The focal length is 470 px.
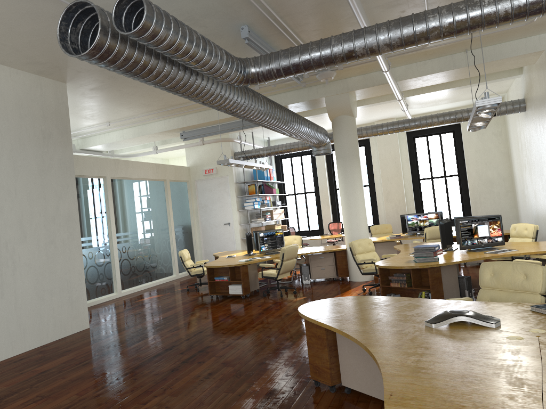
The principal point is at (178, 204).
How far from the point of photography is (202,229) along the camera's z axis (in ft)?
51.3

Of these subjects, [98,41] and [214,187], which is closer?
[98,41]

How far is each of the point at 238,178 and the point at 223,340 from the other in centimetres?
927

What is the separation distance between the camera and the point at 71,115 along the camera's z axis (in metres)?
11.0

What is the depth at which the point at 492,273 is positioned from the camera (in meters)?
4.69

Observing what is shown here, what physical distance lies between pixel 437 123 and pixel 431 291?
664 cm

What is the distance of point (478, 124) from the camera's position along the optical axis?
8195 mm

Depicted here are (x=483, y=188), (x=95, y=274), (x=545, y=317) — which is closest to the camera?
(x=545, y=317)

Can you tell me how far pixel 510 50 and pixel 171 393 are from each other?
8819 mm

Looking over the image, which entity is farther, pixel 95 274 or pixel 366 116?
pixel 366 116

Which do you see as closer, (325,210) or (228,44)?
(228,44)

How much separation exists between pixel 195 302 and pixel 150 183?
4818mm

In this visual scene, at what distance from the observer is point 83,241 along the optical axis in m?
11.0

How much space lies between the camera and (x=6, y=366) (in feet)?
21.1

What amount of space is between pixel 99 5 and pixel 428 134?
542 inches

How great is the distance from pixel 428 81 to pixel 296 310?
5822 millimetres

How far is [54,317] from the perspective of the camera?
25.5 ft

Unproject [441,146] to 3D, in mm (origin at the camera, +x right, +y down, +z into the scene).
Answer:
(8714, -1919, 15687)

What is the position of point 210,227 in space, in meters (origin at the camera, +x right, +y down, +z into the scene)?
(1.04, 0.74, 15.50)

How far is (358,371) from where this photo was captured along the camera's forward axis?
417 cm

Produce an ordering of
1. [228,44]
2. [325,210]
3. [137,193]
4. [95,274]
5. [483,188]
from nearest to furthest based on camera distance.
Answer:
[228,44] < [95,274] < [137,193] < [483,188] < [325,210]

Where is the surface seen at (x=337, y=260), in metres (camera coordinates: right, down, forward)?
(3.63, 1.28, 10.79)

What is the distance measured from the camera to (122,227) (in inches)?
485
